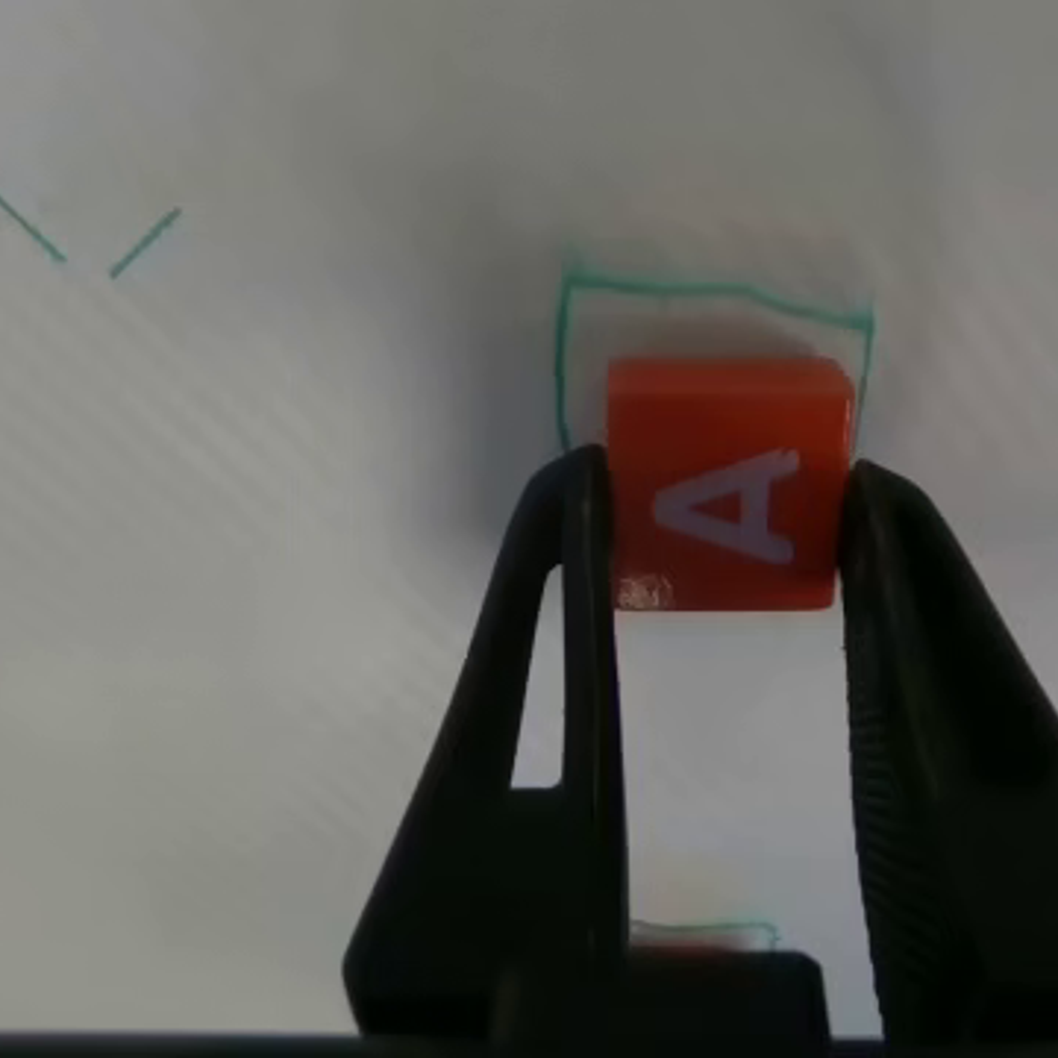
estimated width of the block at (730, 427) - 2.8 cm
